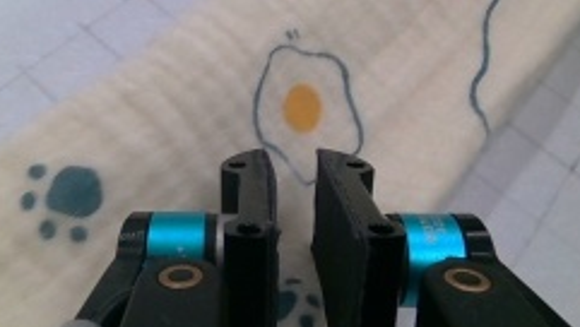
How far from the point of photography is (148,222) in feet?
0.253

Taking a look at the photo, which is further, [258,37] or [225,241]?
[258,37]

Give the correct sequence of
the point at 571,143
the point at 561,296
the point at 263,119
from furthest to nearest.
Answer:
the point at 571,143 → the point at 561,296 → the point at 263,119

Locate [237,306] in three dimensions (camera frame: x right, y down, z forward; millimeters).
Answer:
(-8, 20, 73)

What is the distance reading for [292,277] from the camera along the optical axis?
0.092 meters

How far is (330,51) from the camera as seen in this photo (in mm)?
123

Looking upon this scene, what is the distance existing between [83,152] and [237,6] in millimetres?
48

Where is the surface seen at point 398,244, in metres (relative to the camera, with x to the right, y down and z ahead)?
(0.014, 0.011, 0.072)

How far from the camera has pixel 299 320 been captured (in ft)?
0.293

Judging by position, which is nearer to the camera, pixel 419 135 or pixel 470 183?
pixel 419 135

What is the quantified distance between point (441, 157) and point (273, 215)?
47 millimetres

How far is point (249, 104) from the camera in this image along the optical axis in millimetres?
108

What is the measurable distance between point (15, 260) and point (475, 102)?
0.350 ft

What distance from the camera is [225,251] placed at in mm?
72

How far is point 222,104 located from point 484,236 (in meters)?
0.056

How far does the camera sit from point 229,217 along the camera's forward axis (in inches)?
3.11

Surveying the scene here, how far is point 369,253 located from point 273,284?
0.56 inches

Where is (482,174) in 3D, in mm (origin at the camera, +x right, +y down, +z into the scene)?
(48, 3, 137)

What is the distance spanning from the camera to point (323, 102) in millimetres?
114

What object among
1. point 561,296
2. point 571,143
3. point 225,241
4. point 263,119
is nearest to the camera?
point 225,241

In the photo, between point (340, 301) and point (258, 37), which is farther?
point (258, 37)

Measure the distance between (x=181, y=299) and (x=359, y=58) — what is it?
0.082 meters

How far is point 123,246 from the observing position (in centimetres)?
7.5
